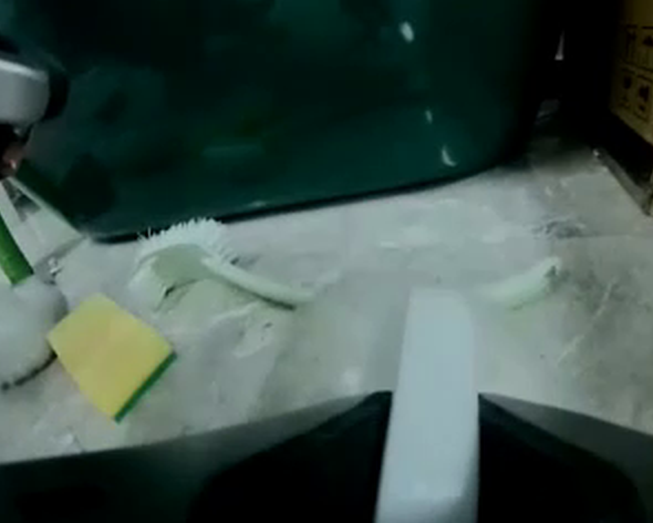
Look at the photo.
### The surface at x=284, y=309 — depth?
Depth: 27.0 centimeters.

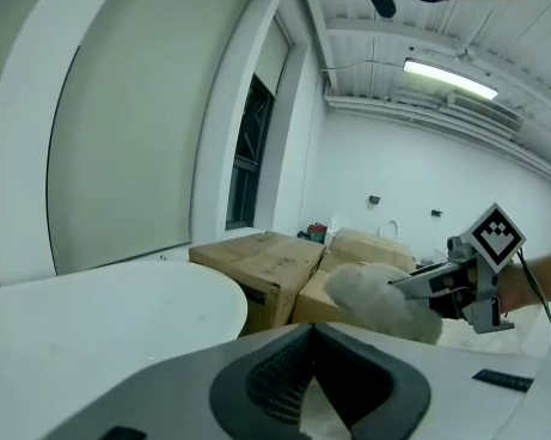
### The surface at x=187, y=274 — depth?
Depth: 65.7 centimeters.

